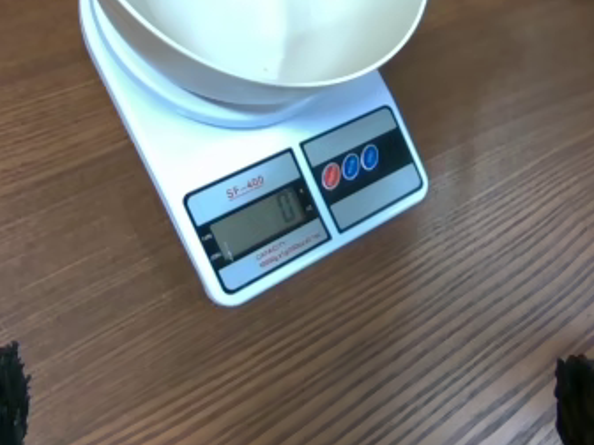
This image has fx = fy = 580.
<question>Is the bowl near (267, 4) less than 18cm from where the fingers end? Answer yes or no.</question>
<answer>no</answer>
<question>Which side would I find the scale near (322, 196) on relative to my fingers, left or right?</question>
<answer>right</answer>
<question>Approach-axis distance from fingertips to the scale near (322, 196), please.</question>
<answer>21.1cm</answer>
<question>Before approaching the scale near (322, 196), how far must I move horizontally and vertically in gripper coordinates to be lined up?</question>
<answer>1.0cm to the right, 7.6cm down</answer>
